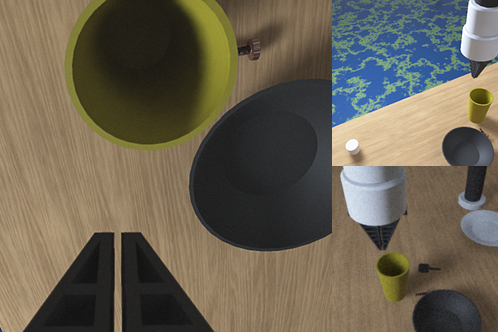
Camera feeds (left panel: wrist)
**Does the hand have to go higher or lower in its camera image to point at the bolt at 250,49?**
Up.

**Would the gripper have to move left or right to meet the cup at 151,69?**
Right.

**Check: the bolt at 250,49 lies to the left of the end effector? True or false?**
False.

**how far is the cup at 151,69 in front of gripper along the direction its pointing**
About 166 mm.

